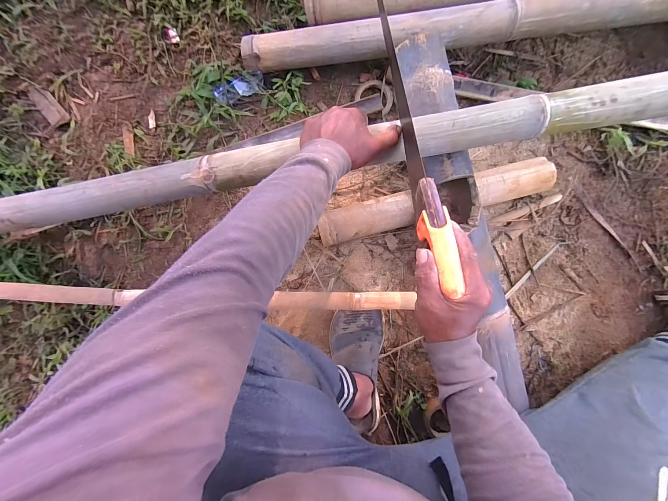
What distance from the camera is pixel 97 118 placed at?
648 mm

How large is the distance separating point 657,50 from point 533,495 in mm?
959

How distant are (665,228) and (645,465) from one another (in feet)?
1.623

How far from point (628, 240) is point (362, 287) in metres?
0.590

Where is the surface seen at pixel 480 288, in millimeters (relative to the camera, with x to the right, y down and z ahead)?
(156, 40, 299)

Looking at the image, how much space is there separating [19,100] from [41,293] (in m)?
0.500

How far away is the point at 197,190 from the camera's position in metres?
0.464

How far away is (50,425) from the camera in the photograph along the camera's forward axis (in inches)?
4.90

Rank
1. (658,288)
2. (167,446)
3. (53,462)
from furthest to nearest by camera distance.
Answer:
(658,288)
(167,446)
(53,462)

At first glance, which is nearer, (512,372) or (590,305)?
(512,372)

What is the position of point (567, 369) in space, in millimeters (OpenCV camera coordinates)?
(494, 253, 599)

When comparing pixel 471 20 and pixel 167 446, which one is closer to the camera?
pixel 167 446

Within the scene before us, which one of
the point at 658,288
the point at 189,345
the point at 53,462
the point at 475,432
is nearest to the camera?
the point at 53,462

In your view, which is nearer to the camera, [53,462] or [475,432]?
[53,462]

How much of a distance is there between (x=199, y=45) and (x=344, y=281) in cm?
64.1

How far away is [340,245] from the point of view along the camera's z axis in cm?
62.0

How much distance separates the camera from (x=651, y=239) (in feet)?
2.015

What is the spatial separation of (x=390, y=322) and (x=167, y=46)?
812 mm

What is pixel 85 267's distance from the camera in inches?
25.08

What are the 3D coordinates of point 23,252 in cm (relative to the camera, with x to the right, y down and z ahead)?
(-68.0, 0.4, 61.8)

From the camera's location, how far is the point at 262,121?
0.639m

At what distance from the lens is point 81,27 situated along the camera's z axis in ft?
2.181

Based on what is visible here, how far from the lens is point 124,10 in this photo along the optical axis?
0.667 metres
